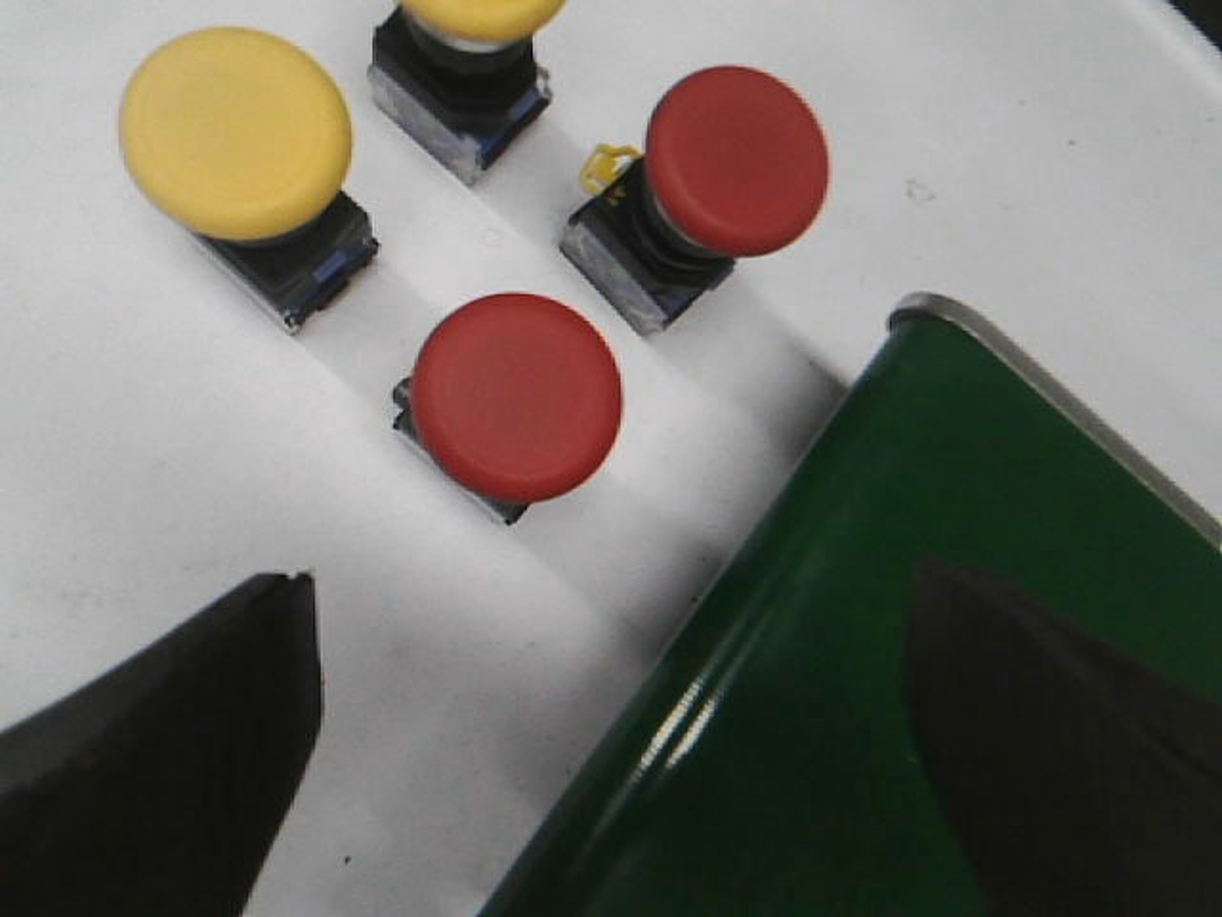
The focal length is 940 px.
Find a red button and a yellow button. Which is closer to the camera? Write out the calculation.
Red button: at (736, 148), depth ≈ 18.4 cm
Yellow button: at (235, 128), depth ≈ 16.3 cm
Compare the depths: 16.3 < 18.4
Closer: yellow button
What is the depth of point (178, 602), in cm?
21.9
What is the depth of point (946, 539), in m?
0.19
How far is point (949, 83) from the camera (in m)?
0.29
